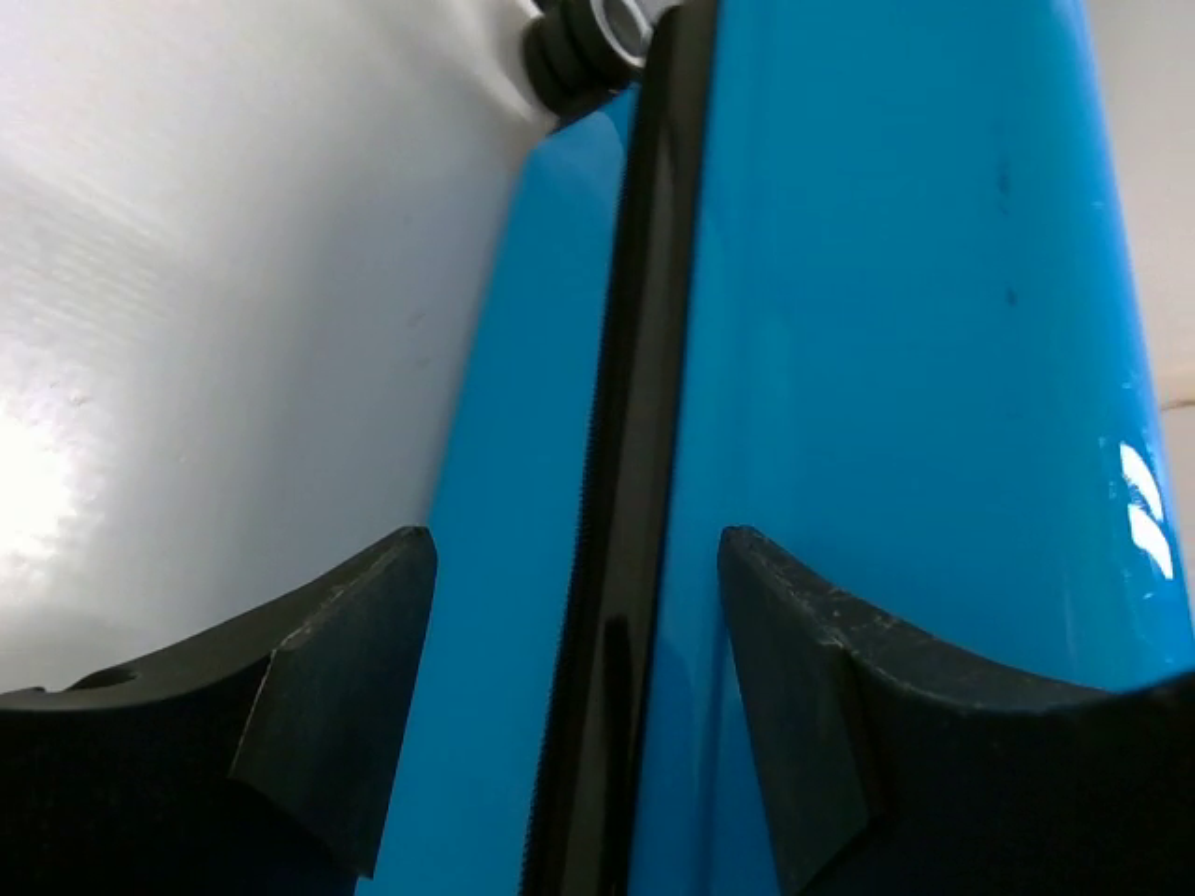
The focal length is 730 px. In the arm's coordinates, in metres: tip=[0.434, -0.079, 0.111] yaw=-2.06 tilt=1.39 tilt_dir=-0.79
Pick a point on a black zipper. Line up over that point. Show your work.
Black zipper: at (587, 779)
Where the gripper would land: (574, 538)
Offset right in the image: about -0.002 m
Offset up in the image: about -0.045 m
Image right, in the arm's axes = (cos(yaw), sin(yaw)) = (cos(-2.06), sin(-2.06)) = (-0.470, -0.883)
Image up, in the arm's axes = (-sin(yaw), cos(yaw)) = (0.883, -0.470)
Move = offset right * image right + offset up * image up = -0.002 * (-0.470, -0.883) + (-0.045) * (0.883, -0.470) = (-0.039, 0.023) m
New position = tip + move = (0.434, -0.079) + (-0.039, 0.023) = (0.395, -0.056) m
Distance to move = sqrt((-0.039)^2 + 0.023^2) = 0.045 m
Lined up already (within 0.02 m)? 0.045 >= 0.02, so no
